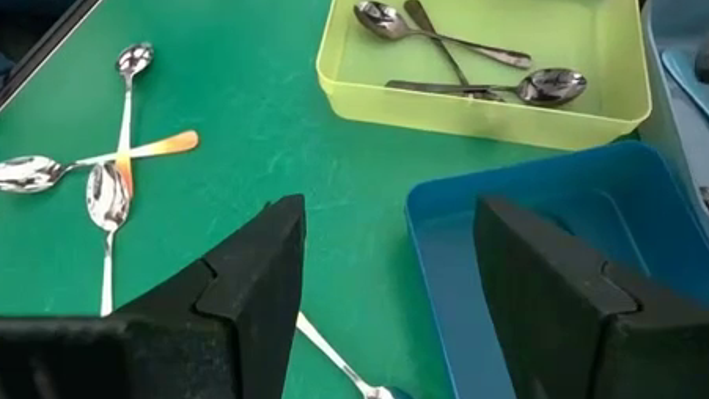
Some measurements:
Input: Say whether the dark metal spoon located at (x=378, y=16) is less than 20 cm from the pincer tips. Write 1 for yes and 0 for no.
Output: 0
